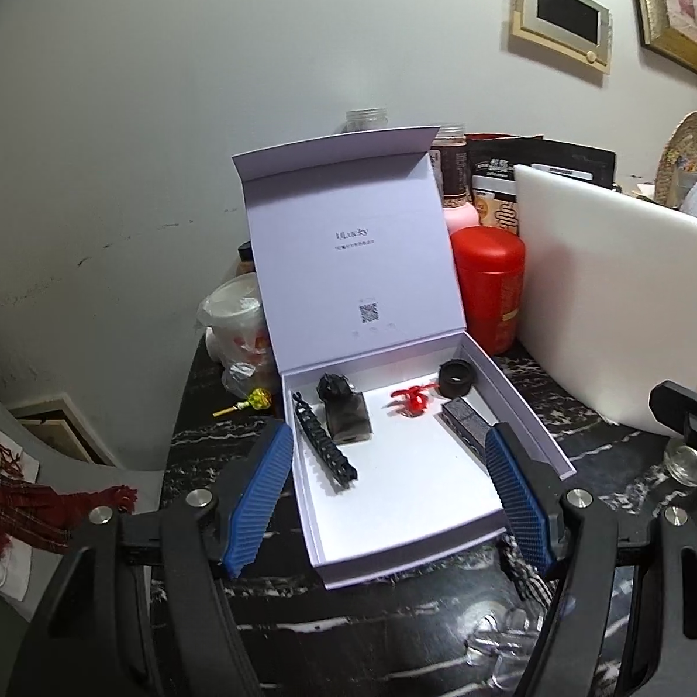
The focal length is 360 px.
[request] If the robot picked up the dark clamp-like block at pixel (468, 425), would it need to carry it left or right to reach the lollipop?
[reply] left
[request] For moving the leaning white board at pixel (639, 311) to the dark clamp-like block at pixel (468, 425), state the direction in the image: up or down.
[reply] down
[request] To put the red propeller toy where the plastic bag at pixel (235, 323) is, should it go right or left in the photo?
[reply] left
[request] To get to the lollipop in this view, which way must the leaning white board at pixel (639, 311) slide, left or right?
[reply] left
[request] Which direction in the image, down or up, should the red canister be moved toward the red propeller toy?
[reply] down
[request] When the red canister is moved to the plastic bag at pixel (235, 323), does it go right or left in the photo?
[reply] left
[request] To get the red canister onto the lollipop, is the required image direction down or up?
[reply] down
